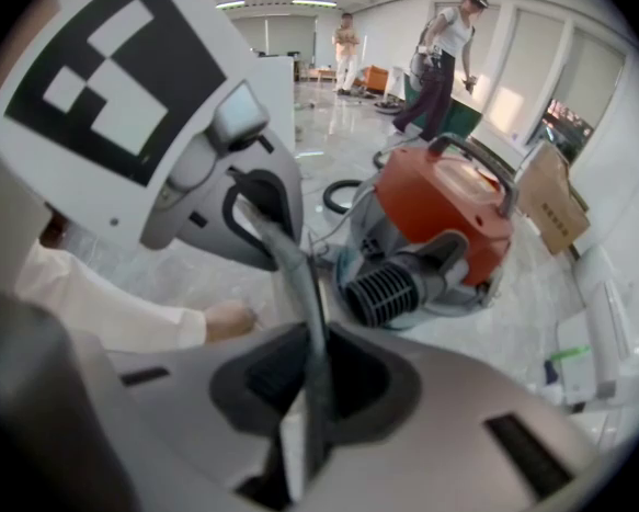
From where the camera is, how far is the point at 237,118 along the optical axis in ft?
0.193

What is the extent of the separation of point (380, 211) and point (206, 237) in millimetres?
185

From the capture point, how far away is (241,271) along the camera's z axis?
54.3 cm

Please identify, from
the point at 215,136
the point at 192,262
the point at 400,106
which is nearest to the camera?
the point at 215,136

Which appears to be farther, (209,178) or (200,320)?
(200,320)

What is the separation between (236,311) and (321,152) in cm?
102.9

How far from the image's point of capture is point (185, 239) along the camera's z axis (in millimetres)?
86

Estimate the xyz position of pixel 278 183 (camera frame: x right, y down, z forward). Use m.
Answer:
(-0.031, -0.054, 0.115)

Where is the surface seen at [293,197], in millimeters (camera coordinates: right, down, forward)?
(-22, -47, 128)

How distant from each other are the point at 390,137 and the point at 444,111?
0.831m

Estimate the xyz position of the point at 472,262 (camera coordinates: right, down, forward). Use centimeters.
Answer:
(15.6, 1.0, 13.1)

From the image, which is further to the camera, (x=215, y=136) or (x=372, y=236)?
(x=372, y=236)

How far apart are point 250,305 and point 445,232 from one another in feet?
1.725

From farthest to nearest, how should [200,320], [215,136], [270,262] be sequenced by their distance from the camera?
1. [200,320]
2. [270,262]
3. [215,136]

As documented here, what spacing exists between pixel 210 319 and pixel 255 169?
45.8cm

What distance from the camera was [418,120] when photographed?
5.003ft

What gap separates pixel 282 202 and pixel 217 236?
5.6 centimetres

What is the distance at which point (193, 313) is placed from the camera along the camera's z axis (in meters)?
0.364

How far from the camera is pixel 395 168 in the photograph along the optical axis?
0.533ft

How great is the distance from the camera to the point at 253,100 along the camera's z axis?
0.188 feet

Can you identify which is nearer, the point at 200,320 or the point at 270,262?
the point at 270,262

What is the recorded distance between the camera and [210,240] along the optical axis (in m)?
0.097

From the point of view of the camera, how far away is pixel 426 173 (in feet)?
0.448
